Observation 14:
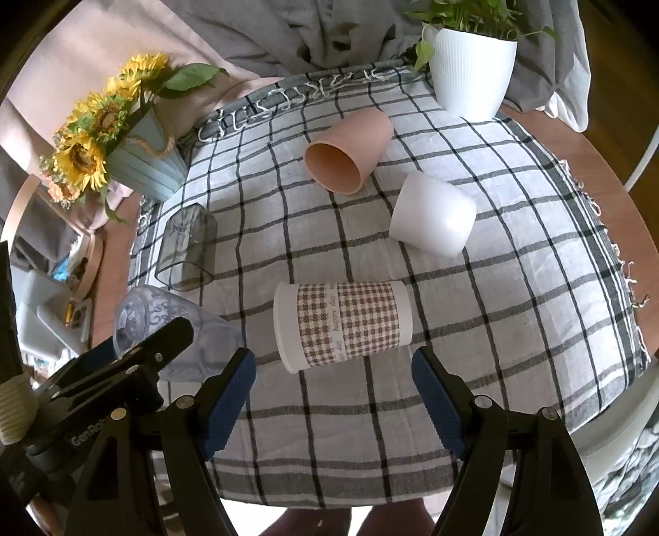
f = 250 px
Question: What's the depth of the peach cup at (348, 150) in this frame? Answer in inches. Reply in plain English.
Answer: The distance between the lens and the peach cup at (348, 150) is 8.6in.

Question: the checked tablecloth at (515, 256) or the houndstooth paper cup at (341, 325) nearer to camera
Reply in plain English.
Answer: Looking at the checked tablecloth at (515, 256) and the houndstooth paper cup at (341, 325), the camera sits closer to the houndstooth paper cup.

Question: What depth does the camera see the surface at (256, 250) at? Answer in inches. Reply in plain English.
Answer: Along the camera's viewing axis, the surface at (256, 250) is 11.0in out.

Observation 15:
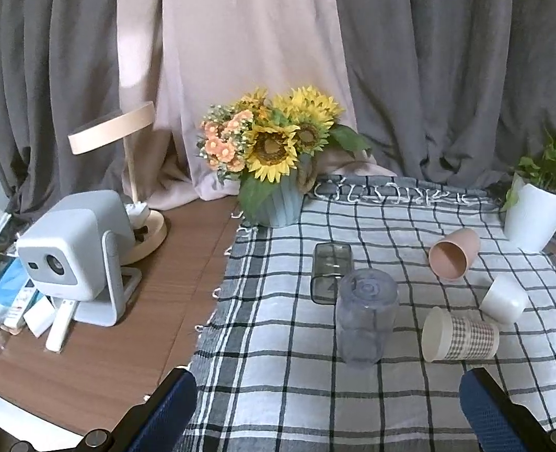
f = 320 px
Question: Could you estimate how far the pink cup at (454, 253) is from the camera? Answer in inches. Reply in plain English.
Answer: The estimated depth of the pink cup at (454, 253) from the camera is 19.6in.

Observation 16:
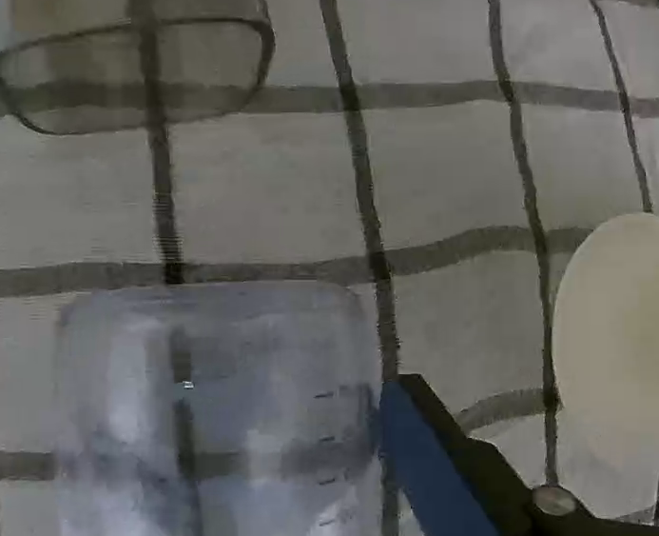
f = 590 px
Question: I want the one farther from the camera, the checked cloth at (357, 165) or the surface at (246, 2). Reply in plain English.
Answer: In this photo, of the checked cloth at (357, 165) and the surface at (246, 2), the more distant one is the checked cloth at (357, 165).

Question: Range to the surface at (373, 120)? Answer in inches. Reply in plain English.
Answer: The estimated depth of the surface at (373, 120) from the camera is 7.0in.

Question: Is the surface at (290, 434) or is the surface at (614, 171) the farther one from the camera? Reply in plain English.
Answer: Depth comparison of the surface at (290, 434) and the surface at (614, 171): the farther is the surface at (614, 171).

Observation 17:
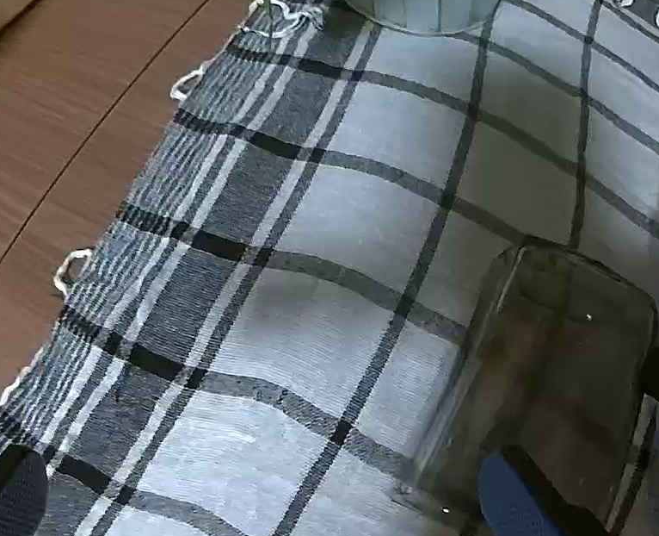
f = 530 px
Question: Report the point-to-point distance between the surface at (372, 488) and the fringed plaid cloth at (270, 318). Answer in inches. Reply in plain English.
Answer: The surface at (372, 488) and the fringed plaid cloth at (270, 318) sit about 2.9in from each other.

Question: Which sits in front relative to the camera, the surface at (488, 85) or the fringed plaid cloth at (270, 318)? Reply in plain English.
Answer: From the camera's viewpoint, the closer of the surface at (488, 85) and the fringed plaid cloth at (270, 318) is the fringed plaid cloth at (270, 318).

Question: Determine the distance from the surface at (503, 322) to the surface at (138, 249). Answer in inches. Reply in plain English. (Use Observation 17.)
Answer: The surface at (503, 322) and the surface at (138, 249) sit about 5.8in from each other.

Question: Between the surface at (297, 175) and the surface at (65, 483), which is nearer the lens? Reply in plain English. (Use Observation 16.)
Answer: Comparing the surface at (65, 483) with the surface at (297, 175), the nearer to the camera is the surface at (65, 483).

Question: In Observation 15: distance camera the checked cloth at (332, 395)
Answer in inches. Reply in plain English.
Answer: From the look of it, the checked cloth at (332, 395) is 13.4in from the camera.

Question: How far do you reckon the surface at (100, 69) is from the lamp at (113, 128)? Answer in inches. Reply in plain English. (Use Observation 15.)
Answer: The surface at (100, 69) and the lamp at (113, 128) sit about 12.3in from each other.

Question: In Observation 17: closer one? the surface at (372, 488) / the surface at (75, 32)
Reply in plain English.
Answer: Of the surface at (372, 488) and the surface at (75, 32), the one in front from the camera's view is the surface at (372, 488).

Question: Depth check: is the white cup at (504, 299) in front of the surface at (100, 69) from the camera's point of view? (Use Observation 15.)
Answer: yep

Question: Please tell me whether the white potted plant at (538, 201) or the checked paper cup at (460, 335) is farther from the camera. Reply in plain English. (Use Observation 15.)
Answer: Of the white potted plant at (538, 201) and the checked paper cup at (460, 335), the camera is farther from the white potted plant.

